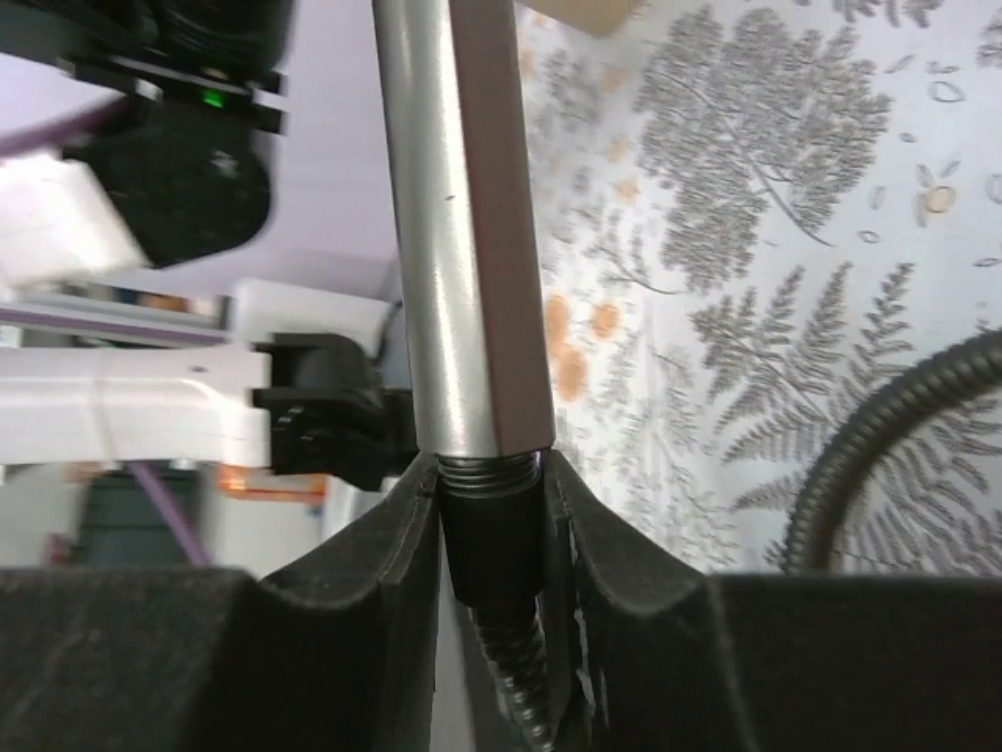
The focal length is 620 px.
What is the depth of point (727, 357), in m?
0.241
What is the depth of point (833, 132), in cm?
21.1
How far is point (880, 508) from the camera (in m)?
0.180
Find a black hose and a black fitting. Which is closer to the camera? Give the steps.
Black hose: at (958, 375), depth ≈ 15.7 cm
Black fitting: at (492, 497), depth ≈ 11.9 cm
Depths: 11.9 < 15.7
Closer to the camera: black fitting
